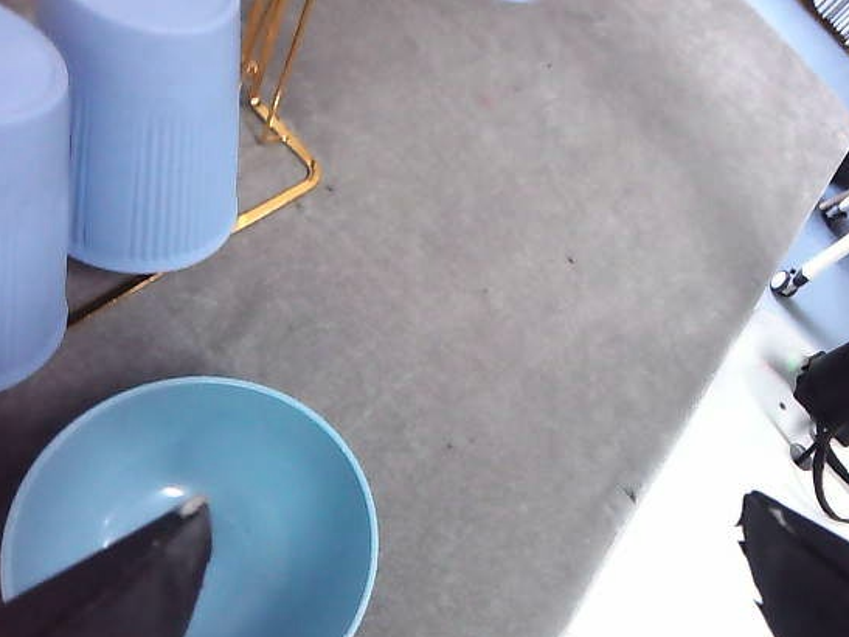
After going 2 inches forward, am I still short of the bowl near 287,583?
Yes.

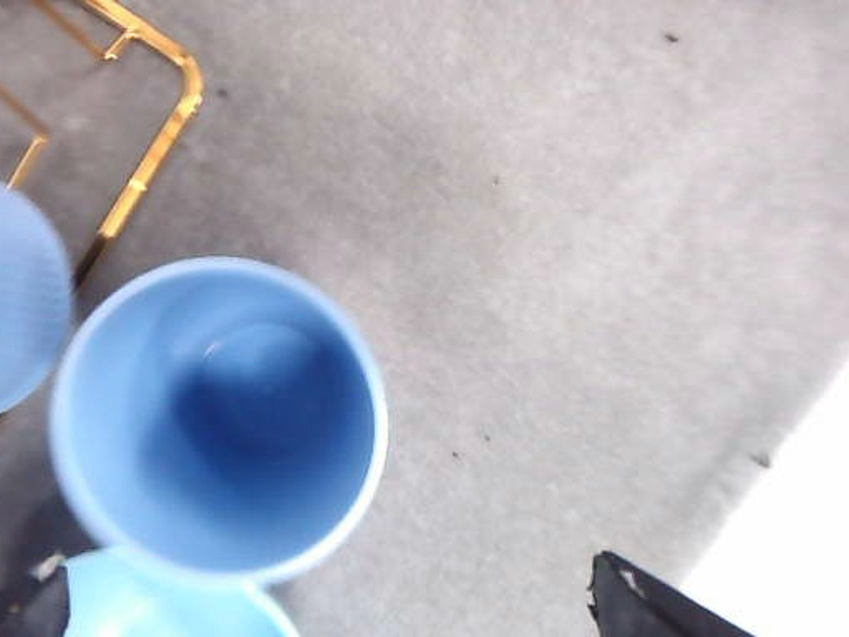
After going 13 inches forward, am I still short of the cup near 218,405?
No.

